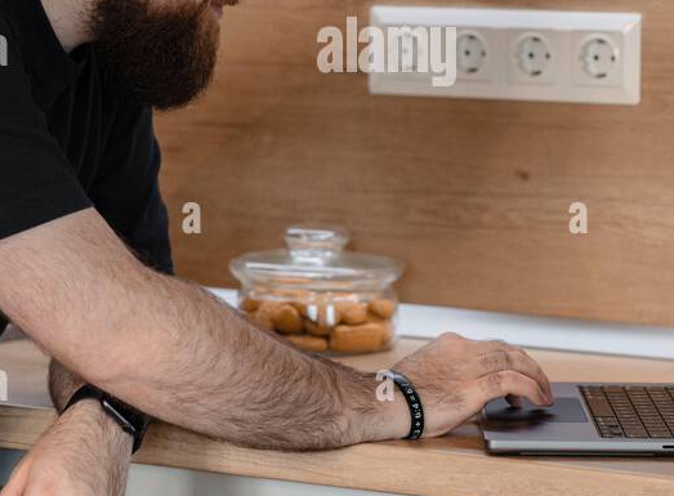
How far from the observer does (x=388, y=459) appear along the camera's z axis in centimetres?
154

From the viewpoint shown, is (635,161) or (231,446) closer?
(231,446)

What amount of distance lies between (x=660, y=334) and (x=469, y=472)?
0.53m

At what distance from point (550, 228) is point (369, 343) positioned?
252mm

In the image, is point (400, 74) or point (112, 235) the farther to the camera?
point (400, 74)

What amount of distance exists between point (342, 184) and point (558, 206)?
257 millimetres

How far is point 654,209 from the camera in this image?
1.98 metres

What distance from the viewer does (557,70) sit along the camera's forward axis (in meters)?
2.00

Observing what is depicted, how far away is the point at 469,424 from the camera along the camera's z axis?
5.30 ft

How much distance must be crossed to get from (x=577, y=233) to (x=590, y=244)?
2 centimetres

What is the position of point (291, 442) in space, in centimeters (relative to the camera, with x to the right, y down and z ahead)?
(-4, 16, 153)

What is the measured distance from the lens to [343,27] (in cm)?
211

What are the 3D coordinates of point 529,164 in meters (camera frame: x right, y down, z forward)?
(0.21, -0.09, 2.03)

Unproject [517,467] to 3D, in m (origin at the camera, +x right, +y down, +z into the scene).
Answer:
(0.14, 0.17, 1.50)

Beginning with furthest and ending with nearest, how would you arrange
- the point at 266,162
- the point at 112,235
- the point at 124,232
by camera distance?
the point at 266,162 > the point at 124,232 > the point at 112,235

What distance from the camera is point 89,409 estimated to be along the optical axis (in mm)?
1558

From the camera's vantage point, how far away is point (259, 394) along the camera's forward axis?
4.89ft

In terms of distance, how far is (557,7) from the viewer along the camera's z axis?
6.55 ft

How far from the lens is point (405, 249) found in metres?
2.11

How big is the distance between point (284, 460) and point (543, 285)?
0.56 meters

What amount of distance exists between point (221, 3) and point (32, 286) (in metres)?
0.41

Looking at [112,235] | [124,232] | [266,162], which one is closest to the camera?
[112,235]

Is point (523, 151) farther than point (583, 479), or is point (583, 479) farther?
point (523, 151)
